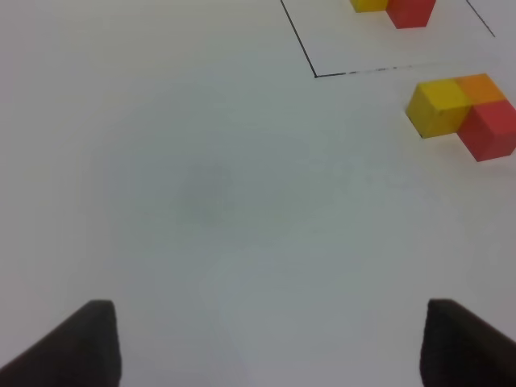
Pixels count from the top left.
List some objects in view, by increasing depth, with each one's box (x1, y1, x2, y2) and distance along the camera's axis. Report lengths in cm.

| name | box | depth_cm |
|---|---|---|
| red cube | [458, 100, 516, 161] | 44.8 |
| yellow cube | [406, 79, 472, 138] | 46.0 |
| orange cube | [456, 73, 506, 105] | 47.5 |
| white paper sheet | [284, 0, 496, 75] | 57.0 |

